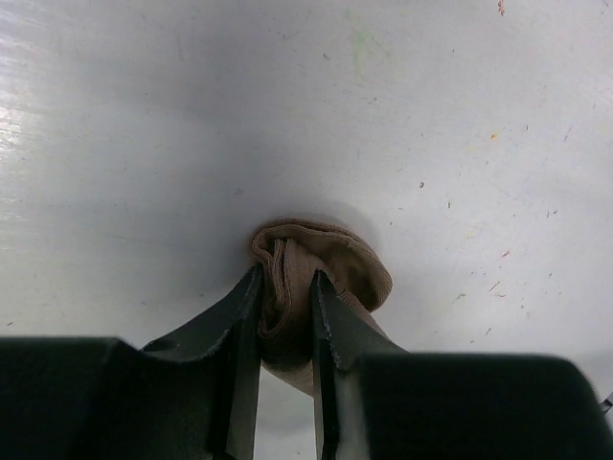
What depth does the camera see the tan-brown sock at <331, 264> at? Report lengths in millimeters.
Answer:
157
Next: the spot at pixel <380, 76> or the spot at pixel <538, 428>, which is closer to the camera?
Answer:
spot at pixel <538, 428>
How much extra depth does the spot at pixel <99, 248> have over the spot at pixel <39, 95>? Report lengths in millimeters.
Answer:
28
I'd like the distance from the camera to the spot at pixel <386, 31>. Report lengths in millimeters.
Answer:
129
